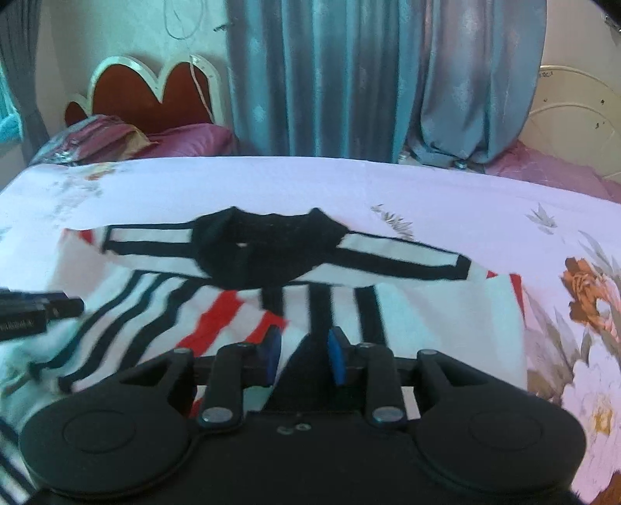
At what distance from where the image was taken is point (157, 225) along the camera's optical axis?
303 mm

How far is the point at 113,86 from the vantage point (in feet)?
4.175

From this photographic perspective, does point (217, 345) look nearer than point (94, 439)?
No

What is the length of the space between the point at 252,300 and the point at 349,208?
0.161 metres

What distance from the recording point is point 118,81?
4.111ft

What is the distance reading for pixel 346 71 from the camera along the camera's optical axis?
1.095 meters

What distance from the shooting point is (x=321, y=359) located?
17.5cm

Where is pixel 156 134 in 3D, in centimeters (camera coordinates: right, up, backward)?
(-86.8, 76.2, -142.9)

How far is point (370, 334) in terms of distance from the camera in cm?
19.4

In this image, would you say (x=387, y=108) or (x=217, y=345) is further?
(x=387, y=108)

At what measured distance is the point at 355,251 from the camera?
25.8 centimetres

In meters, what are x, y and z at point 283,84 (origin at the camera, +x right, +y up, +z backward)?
(-0.098, 0.871, -1.214)

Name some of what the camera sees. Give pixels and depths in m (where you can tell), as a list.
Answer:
- collar (267, 248): 0.266 m
- pale round headboard (574, 136)
- white floral sheet (562, 291)
- shirt (349, 307): 0.212 m

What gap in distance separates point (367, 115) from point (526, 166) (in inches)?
32.47

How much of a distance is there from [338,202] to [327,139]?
1.167 m

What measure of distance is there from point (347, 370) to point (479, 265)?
8.46 inches

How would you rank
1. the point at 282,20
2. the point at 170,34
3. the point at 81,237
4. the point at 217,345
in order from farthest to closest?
the point at 170,34 → the point at 282,20 → the point at 81,237 → the point at 217,345

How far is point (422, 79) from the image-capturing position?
100.3 cm
